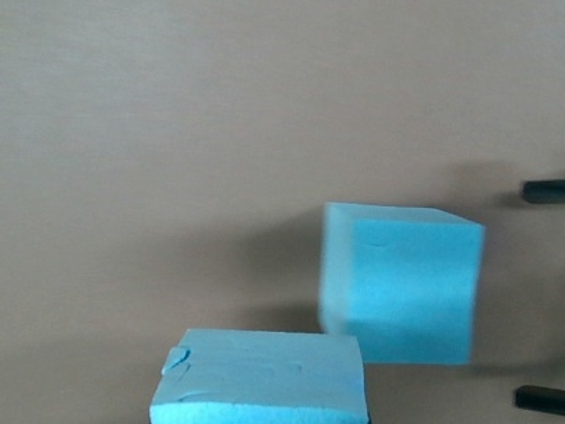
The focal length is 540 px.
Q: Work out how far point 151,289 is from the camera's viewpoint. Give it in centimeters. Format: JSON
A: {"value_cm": 27.3}
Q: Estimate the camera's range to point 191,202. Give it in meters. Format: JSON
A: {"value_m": 0.269}
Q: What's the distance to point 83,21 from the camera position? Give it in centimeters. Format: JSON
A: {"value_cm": 25.4}
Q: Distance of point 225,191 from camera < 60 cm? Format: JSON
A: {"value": true}
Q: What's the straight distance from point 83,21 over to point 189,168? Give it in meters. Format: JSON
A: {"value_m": 0.082}
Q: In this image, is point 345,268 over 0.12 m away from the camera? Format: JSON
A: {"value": true}
